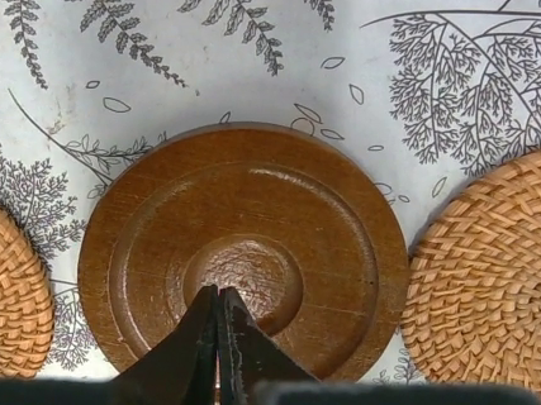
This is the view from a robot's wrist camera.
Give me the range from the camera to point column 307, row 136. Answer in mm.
153 millimetres
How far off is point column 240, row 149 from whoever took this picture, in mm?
149 millimetres
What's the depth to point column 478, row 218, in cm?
16.8 centimetres
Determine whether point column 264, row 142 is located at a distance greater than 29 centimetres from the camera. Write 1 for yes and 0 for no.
0
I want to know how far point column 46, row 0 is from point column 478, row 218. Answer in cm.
15.0 centimetres
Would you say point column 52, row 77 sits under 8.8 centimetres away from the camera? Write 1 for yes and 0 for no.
0
